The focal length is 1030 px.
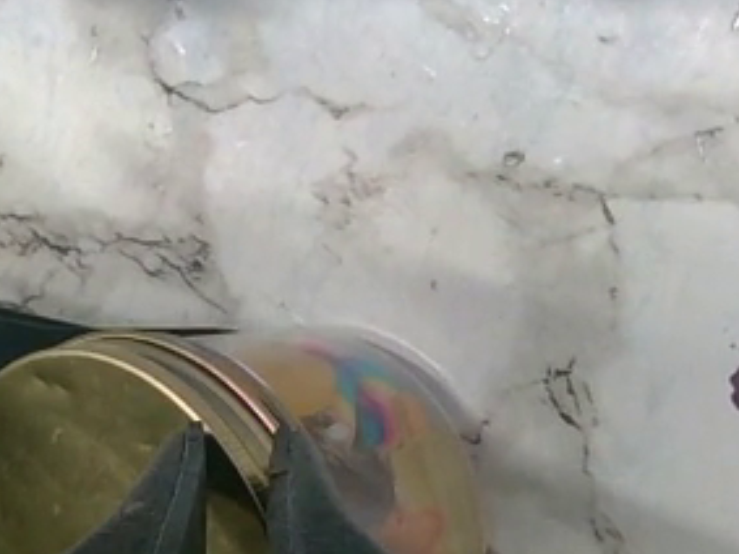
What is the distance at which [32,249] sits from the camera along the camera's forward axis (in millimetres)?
255

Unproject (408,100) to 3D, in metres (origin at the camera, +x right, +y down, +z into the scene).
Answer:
(0.008, -0.035, 0.210)

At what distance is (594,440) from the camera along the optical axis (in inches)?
7.79

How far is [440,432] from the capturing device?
7.87 inches

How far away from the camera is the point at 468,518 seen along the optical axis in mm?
199

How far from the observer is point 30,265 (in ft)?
0.84

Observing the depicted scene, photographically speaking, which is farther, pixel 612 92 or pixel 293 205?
pixel 293 205

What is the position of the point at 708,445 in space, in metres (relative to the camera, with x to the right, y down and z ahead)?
(0.061, 0.031, 0.189)

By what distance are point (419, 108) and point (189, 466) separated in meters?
0.10

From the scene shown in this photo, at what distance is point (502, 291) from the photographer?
204mm

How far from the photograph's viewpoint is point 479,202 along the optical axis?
20.5 cm

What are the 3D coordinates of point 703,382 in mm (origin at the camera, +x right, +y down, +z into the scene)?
(60, 19, 189)

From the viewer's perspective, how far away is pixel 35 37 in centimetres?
25.0

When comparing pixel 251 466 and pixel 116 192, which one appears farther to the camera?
pixel 116 192

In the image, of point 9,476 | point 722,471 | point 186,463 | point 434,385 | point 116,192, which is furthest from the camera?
point 116,192

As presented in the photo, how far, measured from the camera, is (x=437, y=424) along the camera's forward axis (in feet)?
0.66

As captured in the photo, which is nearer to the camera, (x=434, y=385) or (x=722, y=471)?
(x=722, y=471)

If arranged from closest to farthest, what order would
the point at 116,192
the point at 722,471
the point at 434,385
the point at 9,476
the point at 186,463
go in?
the point at 186,463 < the point at 9,476 < the point at 722,471 < the point at 434,385 < the point at 116,192

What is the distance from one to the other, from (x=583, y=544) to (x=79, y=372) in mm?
103

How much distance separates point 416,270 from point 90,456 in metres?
0.08

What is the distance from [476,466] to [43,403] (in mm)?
89

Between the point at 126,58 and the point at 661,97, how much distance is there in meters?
0.12
